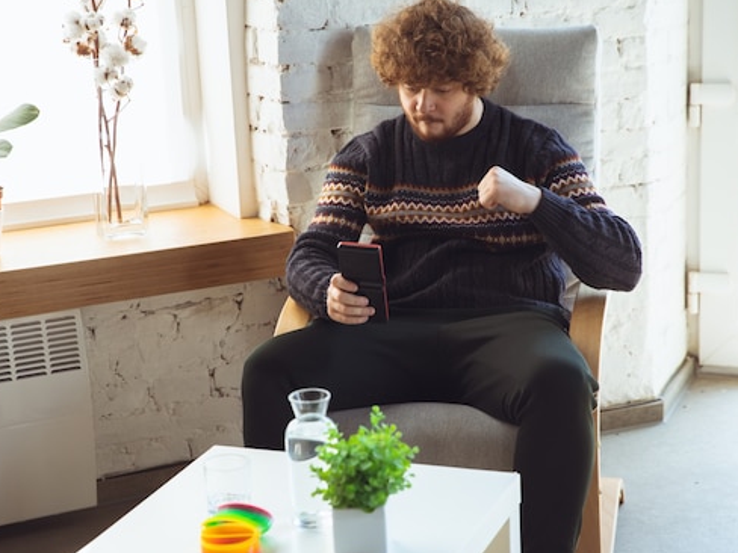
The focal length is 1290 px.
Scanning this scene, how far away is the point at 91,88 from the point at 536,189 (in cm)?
115

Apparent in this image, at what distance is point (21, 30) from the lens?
9.46 feet

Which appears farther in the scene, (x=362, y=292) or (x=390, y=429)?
(x=362, y=292)

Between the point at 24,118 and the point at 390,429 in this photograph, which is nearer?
the point at 390,429

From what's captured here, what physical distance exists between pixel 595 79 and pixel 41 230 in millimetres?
1286

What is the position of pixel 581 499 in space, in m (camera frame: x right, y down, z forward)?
(0.35, 0.37, 2.13)

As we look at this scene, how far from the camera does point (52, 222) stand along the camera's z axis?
9.83 feet

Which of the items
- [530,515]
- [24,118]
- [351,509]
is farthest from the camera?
[24,118]

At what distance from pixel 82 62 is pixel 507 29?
3.17ft

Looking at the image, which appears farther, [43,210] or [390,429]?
[43,210]

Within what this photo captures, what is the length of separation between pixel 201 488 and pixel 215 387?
1.07m

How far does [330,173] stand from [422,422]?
65 cm

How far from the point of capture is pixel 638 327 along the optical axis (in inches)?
124

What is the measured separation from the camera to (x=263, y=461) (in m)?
2.00

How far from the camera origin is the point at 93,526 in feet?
9.23

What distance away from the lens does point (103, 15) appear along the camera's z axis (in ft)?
8.98

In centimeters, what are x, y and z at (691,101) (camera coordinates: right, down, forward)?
(83, -45, 330)

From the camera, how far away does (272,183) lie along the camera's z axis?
9.53ft

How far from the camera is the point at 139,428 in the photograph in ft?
9.67

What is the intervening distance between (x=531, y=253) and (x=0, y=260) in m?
1.10

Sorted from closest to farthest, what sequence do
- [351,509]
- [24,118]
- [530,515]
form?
[351,509], [530,515], [24,118]

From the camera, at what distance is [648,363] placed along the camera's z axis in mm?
3176

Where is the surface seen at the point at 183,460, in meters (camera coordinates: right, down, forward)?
(-0.43, 0.43, 3.02)
